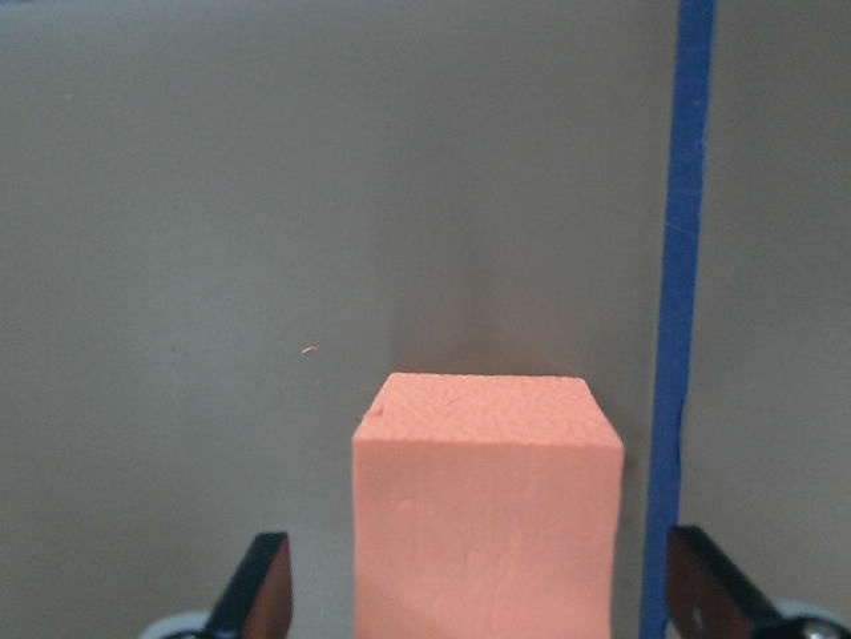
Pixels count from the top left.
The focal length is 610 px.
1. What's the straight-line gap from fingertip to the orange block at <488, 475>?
3.4 centimeters away.
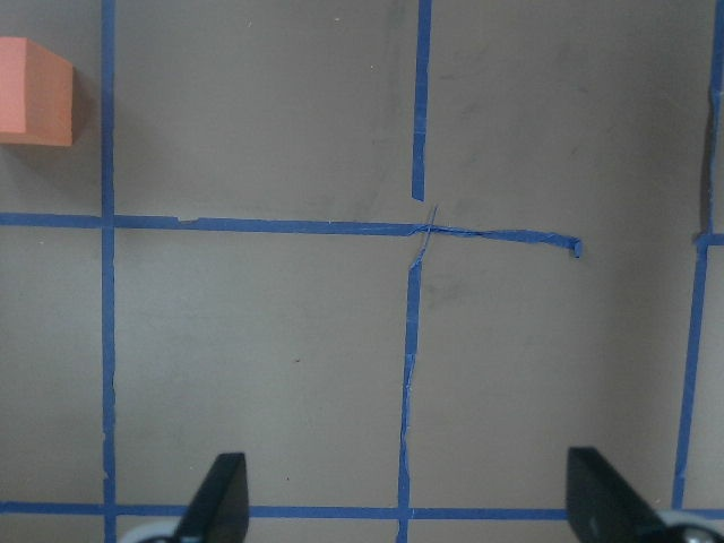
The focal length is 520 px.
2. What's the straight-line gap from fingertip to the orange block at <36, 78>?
36.7 centimeters away.
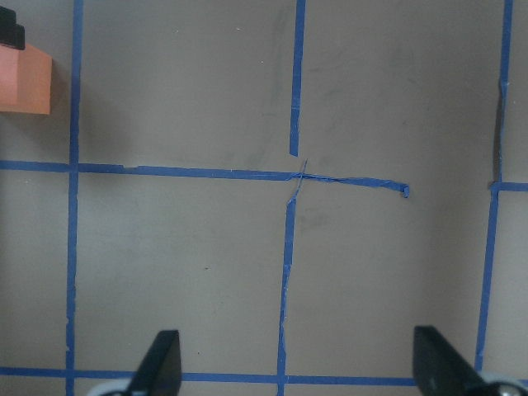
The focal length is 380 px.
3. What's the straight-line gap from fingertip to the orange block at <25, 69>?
37.7 centimeters away.
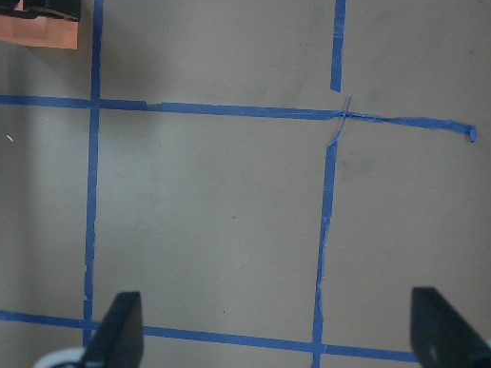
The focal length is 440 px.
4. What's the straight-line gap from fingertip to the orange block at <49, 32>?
35.8 centimeters away.
